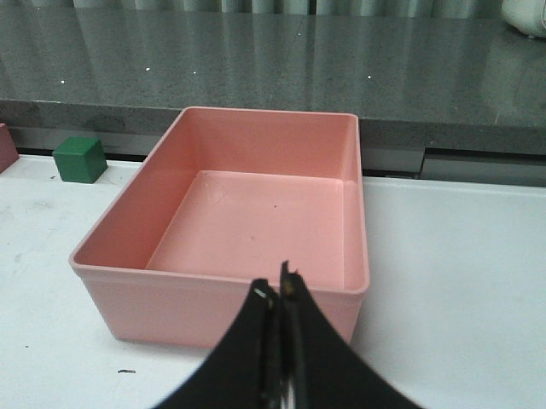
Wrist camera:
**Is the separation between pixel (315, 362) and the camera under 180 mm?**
Yes.

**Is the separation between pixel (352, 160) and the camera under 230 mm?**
No.

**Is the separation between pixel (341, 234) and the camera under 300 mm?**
No.

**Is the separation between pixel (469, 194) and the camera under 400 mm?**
No.

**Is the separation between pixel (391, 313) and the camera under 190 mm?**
No.

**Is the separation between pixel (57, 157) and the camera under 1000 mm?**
Yes.

